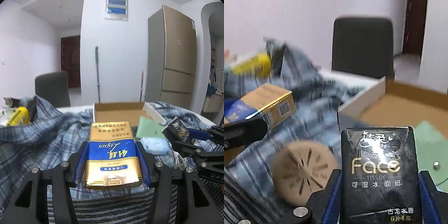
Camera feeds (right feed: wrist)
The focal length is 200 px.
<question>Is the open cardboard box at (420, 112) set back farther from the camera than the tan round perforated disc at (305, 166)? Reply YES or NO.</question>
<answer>YES</answer>
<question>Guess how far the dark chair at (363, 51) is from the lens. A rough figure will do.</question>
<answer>1124 millimetres</answer>
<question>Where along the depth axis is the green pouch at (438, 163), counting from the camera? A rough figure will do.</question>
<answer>212 millimetres</answer>
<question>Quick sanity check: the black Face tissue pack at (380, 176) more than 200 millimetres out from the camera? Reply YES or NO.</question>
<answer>NO</answer>
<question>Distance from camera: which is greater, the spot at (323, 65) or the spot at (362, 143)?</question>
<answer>the spot at (323, 65)</answer>
